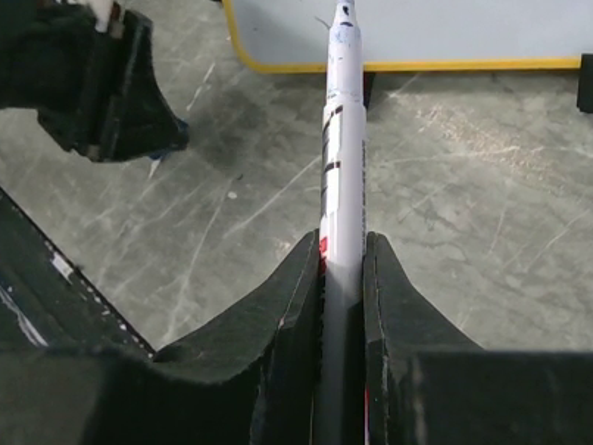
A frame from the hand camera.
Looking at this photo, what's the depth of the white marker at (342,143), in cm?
Approx. 12.8 cm.
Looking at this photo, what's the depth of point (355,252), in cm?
Approx. 12.1 cm.
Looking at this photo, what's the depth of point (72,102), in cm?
Approx. 36.8 cm.
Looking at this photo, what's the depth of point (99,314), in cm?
Approx. 50.2 cm.
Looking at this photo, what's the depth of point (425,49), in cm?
Approx. 34.6 cm.
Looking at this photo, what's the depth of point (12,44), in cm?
Approx. 27.0 cm.
